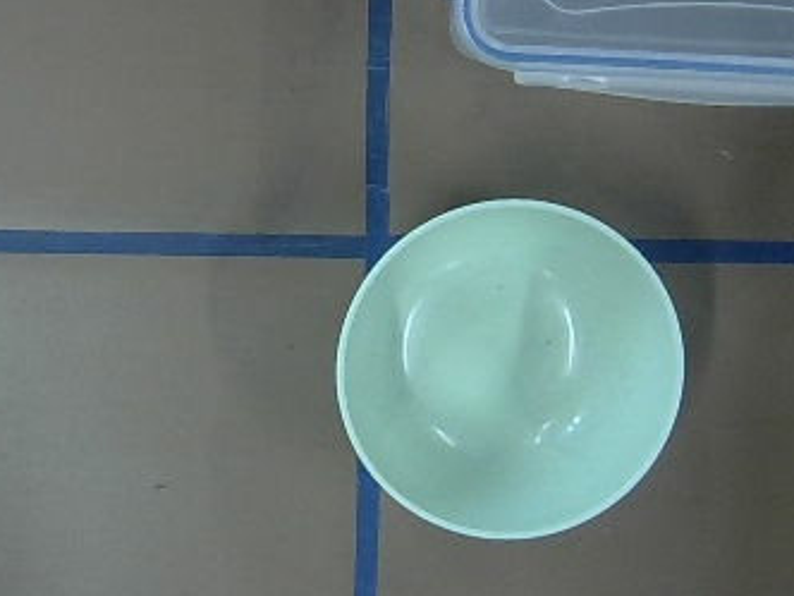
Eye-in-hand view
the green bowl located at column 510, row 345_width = 0.132 meters
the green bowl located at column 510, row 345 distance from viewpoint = 0.476 meters
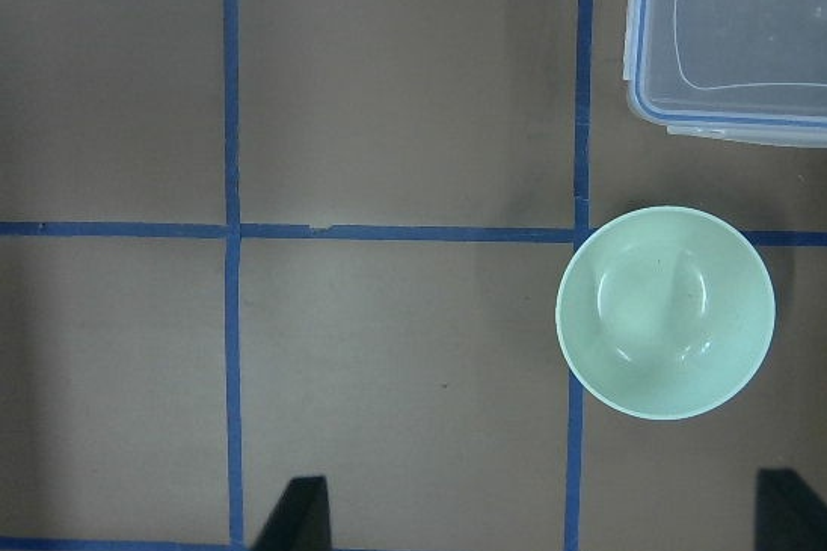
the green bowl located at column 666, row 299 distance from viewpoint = 0.478 meters
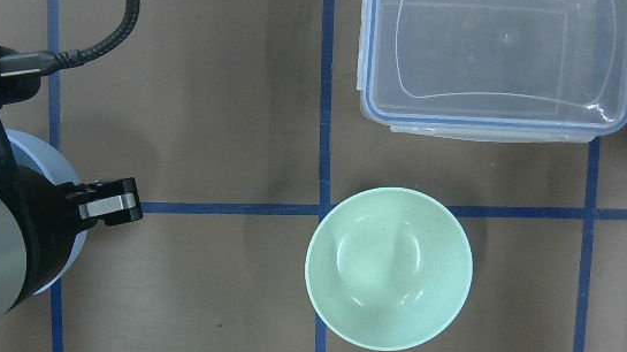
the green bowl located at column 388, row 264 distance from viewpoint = 0.476 meters
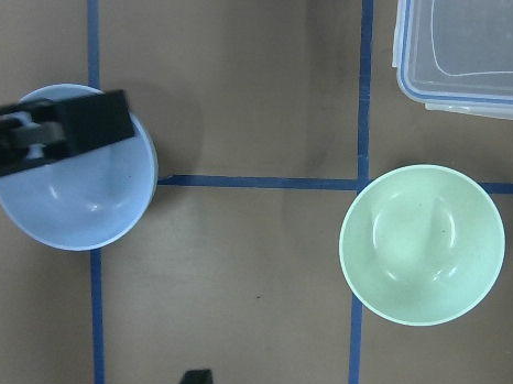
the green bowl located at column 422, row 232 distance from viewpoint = 0.461 meters
